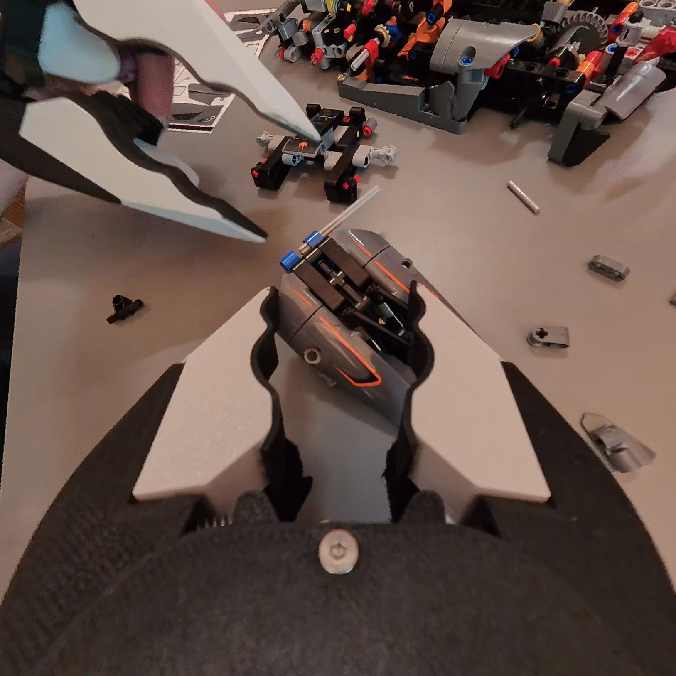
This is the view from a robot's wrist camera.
Taking depth into account, what's the distance between pixel x=310, y=255 and pixel x=323, y=492?
A. 107 millimetres
B. 214 millimetres
A. 107 millimetres
What depth would a depth sensor at the camera report for pixel x=129, y=223?
A. 543 millimetres
B. 52 millimetres
C. 114 millimetres
D. 249 millimetres
D. 249 millimetres
So how far away from us is pixel x=133, y=16 in this picture?
A. 77 millimetres
B. 116 millimetres
C. 173 millimetres
B. 116 millimetres
what depth is pixel x=561, y=266 at
A. 158 millimetres
B. 339 millimetres
C. 231 millimetres
A. 158 millimetres
